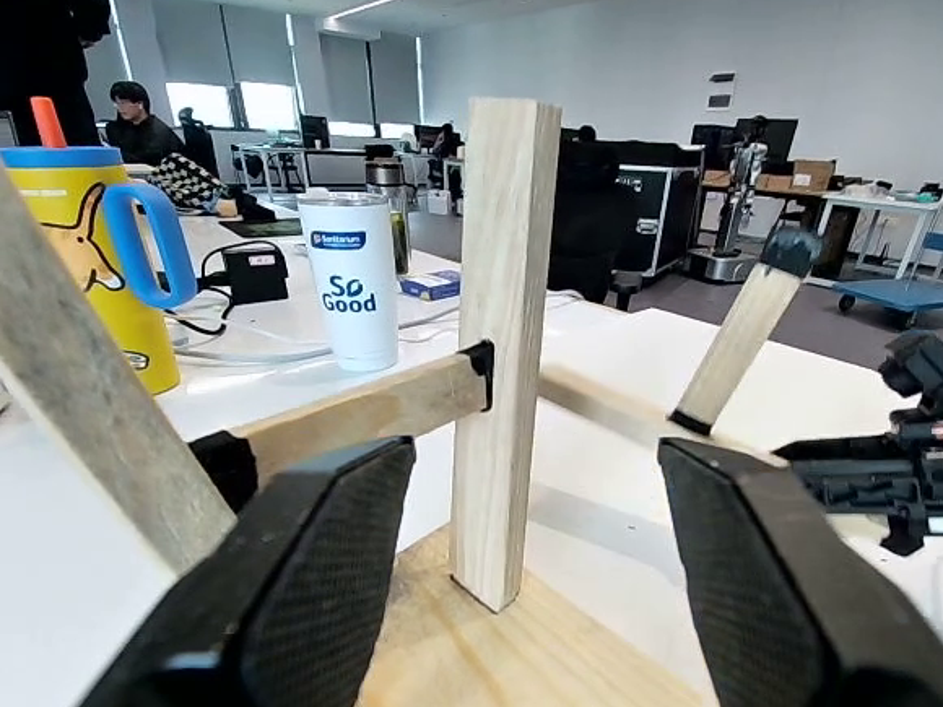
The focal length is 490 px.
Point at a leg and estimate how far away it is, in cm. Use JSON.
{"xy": [514, 177], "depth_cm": 18.5}
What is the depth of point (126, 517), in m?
0.111
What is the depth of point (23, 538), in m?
0.297
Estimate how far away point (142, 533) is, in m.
0.114
